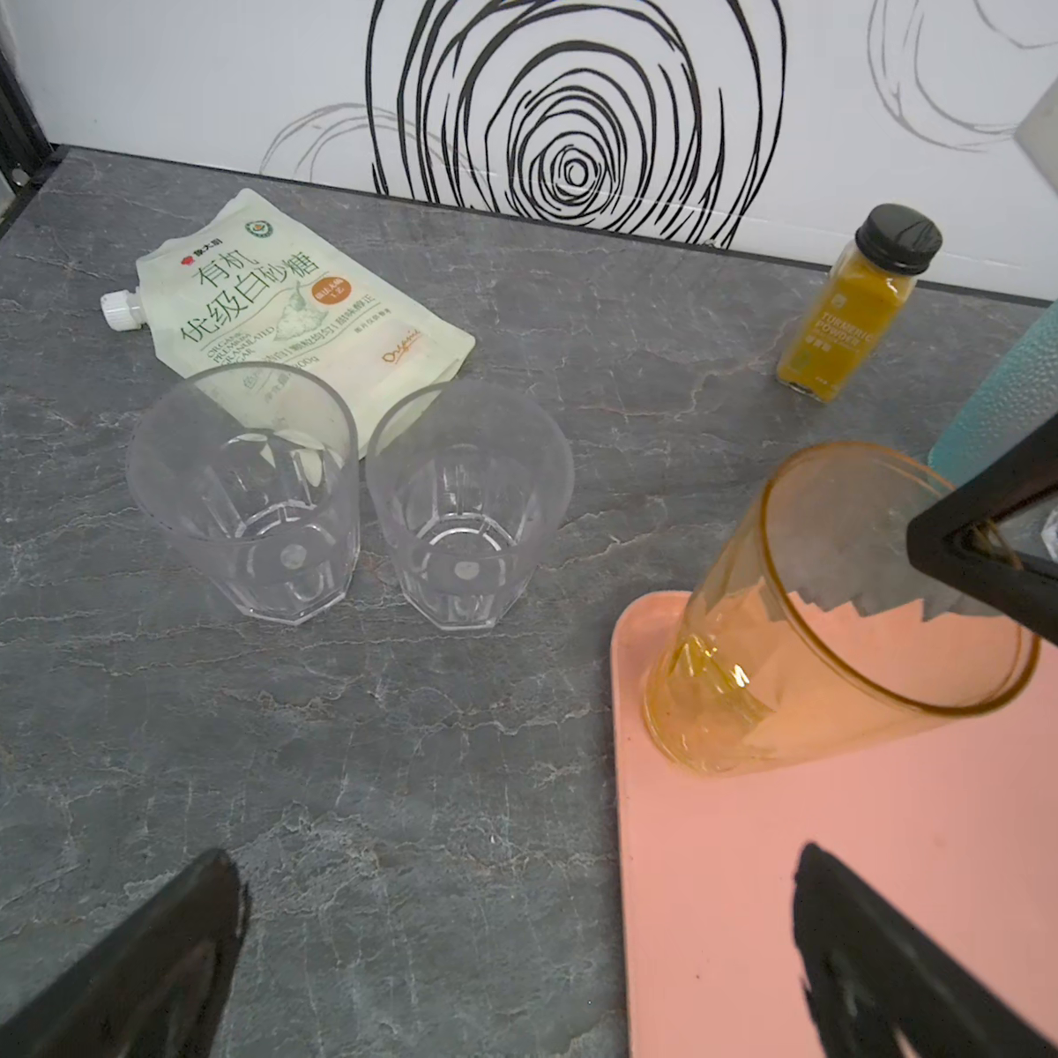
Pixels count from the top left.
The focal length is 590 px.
Question: Looking from the camera, should the label 'the cream spouted pouch is on the left of the yellow black-capped bottle seen at (856, 310)' be rejected?
Answer: no

Question: Seen from the camera, is the motion left or right when the hand shifts sideways from where the cream spouted pouch is to where the yellow black-capped bottle seen at (856, 310) is?
Answer: right

